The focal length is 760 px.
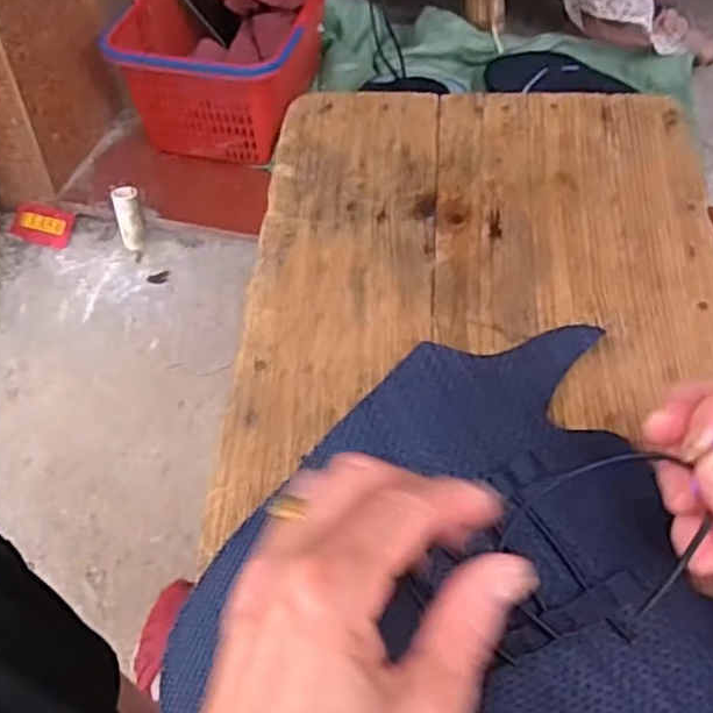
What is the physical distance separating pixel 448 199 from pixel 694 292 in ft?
0.450

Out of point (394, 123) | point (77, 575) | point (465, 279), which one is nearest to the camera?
point (465, 279)

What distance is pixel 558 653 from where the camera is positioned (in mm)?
291

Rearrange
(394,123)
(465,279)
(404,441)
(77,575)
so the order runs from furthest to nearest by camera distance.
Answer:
(77,575) → (394,123) → (465,279) → (404,441)

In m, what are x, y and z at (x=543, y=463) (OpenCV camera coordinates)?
(0.081, 0.047, 0.333)

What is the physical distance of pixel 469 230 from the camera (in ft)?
1.369

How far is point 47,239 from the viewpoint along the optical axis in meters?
0.990

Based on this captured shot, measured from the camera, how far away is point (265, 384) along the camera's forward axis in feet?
1.215

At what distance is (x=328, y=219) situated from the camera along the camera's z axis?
0.424m

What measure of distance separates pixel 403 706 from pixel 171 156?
975 millimetres

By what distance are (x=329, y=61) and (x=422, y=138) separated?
78.2 centimetres

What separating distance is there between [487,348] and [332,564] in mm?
185

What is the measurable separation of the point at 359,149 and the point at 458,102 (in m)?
0.071

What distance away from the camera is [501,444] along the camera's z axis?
342 millimetres

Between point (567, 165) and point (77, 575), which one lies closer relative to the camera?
point (567, 165)

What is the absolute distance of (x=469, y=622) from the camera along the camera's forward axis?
0.782 ft

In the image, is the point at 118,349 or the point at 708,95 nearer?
the point at 118,349

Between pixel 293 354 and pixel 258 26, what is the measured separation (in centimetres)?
84.8

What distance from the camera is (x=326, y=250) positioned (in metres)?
0.413

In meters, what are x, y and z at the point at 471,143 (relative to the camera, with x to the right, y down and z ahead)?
(0.067, -0.125, 0.452)

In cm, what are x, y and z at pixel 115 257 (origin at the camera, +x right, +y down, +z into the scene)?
(-31.4, -12.8, 97.2)

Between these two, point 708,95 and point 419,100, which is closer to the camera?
point 419,100

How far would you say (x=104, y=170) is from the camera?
3.425 feet
